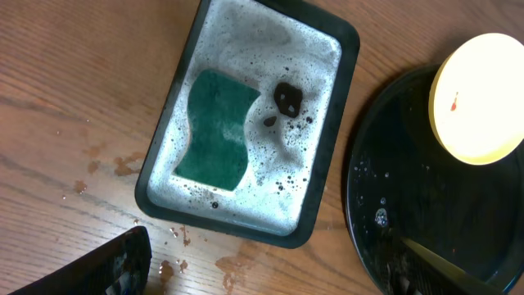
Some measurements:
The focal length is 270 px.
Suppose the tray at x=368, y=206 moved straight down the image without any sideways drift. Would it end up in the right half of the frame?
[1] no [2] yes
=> [2] yes
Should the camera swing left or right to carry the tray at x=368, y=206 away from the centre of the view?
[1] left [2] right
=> [1] left
